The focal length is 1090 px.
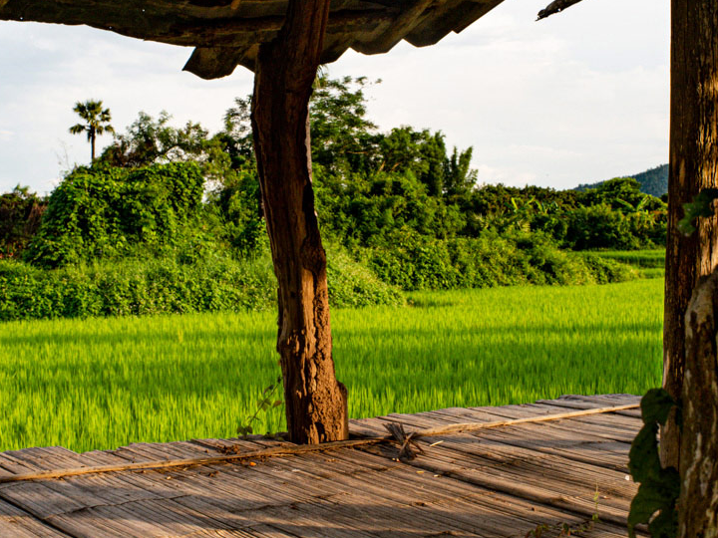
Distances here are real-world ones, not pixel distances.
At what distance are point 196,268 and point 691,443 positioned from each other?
47.6 ft

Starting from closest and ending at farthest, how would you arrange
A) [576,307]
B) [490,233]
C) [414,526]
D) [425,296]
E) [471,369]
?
[414,526], [471,369], [576,307], [425,296], [490,233]

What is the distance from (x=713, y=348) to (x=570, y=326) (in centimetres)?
1036

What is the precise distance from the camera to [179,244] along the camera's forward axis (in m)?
16.2

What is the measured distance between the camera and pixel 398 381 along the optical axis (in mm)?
7707

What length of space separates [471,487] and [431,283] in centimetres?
1458

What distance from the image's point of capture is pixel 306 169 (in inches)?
198

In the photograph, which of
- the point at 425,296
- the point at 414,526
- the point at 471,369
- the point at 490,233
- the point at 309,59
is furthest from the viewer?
the point at 490,233

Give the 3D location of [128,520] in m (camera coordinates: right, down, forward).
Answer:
(-0.83, 0.91, 3.93)

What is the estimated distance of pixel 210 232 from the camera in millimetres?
16813

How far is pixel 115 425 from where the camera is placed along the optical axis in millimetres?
6108

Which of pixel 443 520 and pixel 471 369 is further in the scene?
pixel 471 369

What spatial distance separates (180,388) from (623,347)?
4.11 m

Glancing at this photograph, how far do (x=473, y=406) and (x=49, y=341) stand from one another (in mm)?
5260

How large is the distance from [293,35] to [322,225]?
43.7 feet

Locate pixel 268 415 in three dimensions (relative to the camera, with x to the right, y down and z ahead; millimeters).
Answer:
(-467, 764, 5645)

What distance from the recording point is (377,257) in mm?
18596

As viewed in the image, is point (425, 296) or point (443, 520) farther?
point (425, 296)

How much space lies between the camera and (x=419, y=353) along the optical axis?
9.15 metres

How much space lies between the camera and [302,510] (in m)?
4.05

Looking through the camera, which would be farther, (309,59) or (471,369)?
(471,369)

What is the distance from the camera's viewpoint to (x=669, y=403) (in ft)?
4.71

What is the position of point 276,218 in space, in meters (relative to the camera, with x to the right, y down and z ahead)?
(-0.38, -0.23, 5.02)
